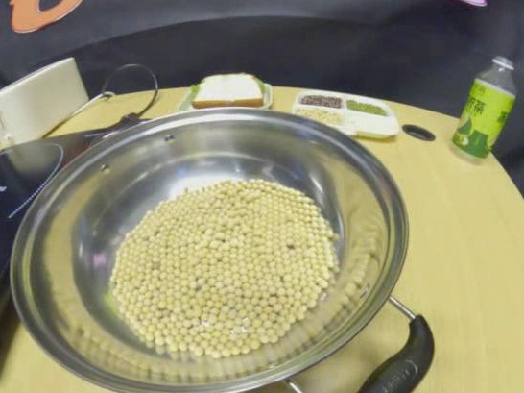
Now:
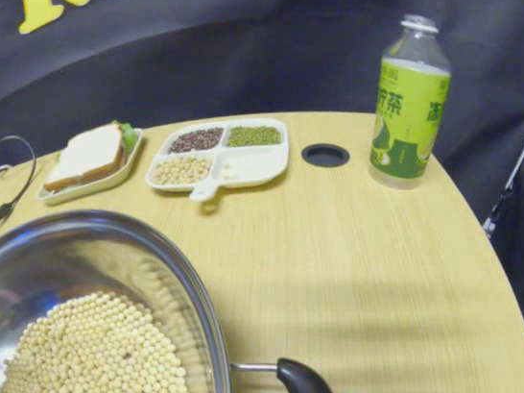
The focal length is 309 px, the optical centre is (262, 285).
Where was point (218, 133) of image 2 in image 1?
[338, 100]
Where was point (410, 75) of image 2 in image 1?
[492, 92]
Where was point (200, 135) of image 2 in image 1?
[323, 98]
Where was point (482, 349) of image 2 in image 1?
out of view
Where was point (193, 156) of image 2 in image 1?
[324, 110]
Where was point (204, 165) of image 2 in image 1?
[337, 117]
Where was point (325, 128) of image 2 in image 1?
[414, 116]
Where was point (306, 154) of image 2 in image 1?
[405, 129]
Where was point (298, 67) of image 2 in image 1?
[391, 69]
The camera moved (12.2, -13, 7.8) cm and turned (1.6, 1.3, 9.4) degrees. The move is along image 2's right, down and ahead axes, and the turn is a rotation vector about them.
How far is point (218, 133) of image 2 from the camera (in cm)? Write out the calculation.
Same point in image 1: (338, 100)
Lens distortion: too large to triangulate
Depth by eye ≈ 37.0 cm
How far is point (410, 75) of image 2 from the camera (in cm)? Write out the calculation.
Same point in image 1: (492, 92)
Lens distortion: too large to triangulate
Depth by eye ≈ 16.8 cm
